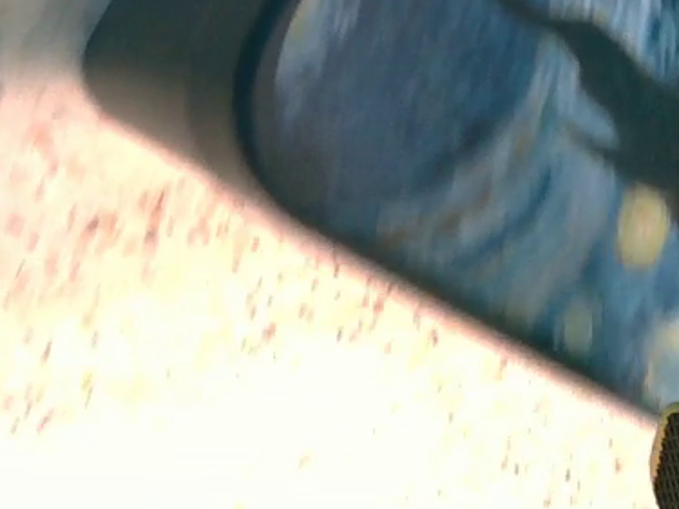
Is the dark-blue Starry Night printed box @ <504, 9> sitting left or right of the fingertips?
right
Looking through the gripper camera, what's the vertical distance between the gripper's aim line and the dark-blue Starry Night printed box @ <504, 9>? I need it in cm. Roughly is fine.
5 up
